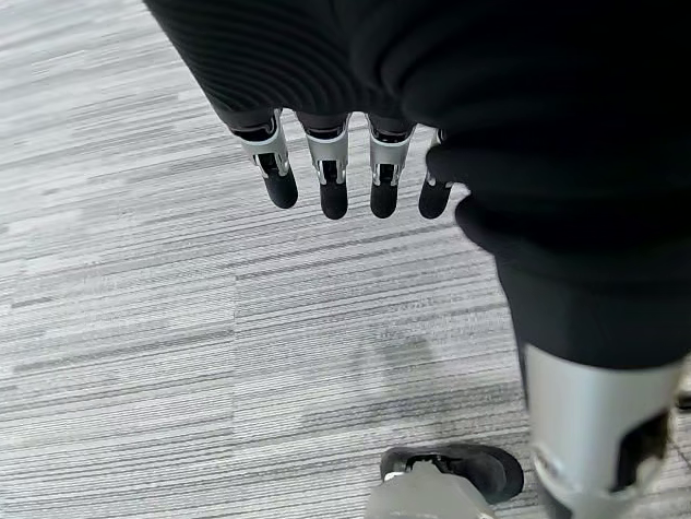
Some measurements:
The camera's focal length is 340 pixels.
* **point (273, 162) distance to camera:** 0.15 metres
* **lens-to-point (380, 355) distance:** 0.56 metres
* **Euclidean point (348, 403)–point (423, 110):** 0.54 metres
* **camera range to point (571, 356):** 0.06 metres
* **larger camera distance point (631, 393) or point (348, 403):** point (348, 403)
